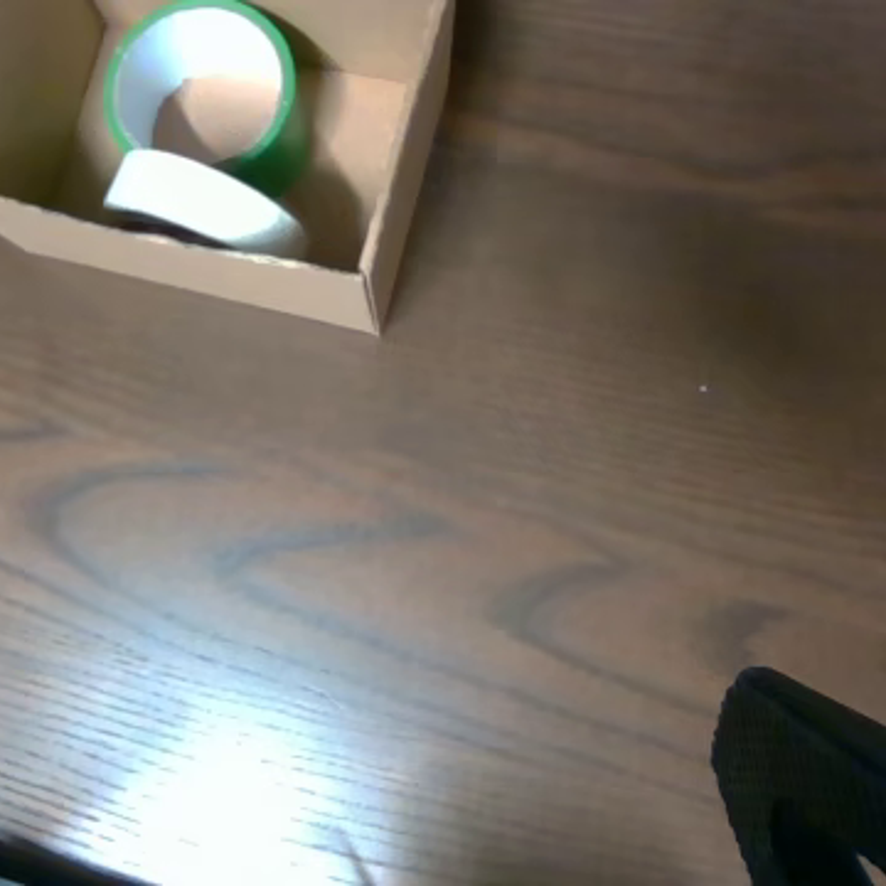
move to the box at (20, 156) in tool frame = 15.1 cm to the left, then 3.7 cm up, then 32.8 cm forward
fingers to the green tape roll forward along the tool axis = 36.7 cm
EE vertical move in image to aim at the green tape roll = Up
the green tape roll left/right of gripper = Left
